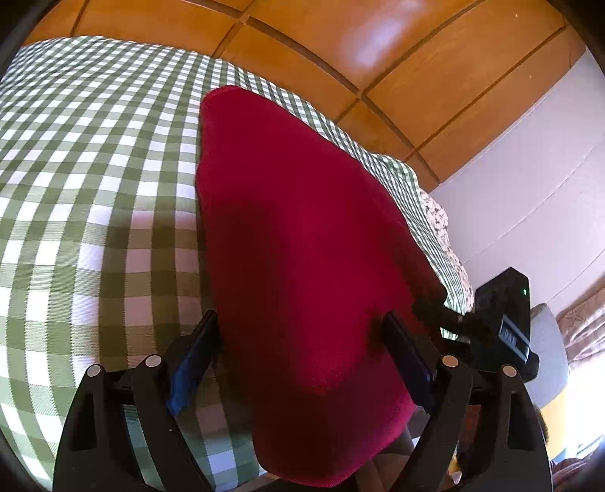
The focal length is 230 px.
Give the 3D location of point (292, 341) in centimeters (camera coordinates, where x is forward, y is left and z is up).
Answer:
(10.1, 0.4, -4.2)

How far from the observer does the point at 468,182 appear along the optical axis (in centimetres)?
86.5

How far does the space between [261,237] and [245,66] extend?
1.635 feet

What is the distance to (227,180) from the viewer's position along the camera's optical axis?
14.7 cm

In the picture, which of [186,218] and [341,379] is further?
[186,218]

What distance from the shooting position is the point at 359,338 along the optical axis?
11.5 cm

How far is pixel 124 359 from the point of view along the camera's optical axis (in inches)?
2.92

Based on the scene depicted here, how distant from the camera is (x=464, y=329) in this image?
0.457ft

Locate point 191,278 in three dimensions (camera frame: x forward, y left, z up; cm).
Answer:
(12.2, 6.4, -1.7)

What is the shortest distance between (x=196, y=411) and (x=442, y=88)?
90.3 cm

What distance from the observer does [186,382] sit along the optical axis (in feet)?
0.23

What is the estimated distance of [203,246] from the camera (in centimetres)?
13.9

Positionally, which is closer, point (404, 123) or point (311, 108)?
point (311, 108)

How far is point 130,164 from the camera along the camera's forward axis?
12.9 cm

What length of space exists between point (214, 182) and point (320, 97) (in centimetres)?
52.8

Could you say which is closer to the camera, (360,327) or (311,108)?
(360,327)

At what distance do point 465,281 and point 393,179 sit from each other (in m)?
0.47

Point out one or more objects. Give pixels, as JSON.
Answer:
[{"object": "folded red garment", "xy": [303, 242]}]
